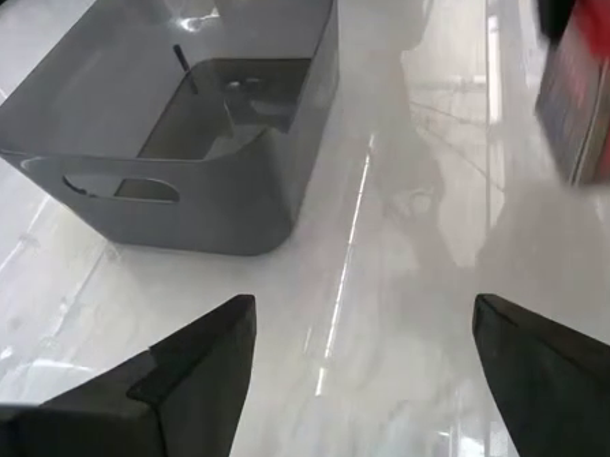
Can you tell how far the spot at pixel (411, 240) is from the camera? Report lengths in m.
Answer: Roughly 0.234 m from the viewpoint.
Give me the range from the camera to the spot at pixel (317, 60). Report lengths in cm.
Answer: I'd estimate 24.5 cm.
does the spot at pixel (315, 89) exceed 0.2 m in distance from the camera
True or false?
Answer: true
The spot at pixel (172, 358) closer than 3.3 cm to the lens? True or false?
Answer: false
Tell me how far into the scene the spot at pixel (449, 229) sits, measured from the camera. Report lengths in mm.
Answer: Roughly 234 mm.
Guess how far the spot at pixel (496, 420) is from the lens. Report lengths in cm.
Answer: About 17.6 cm.
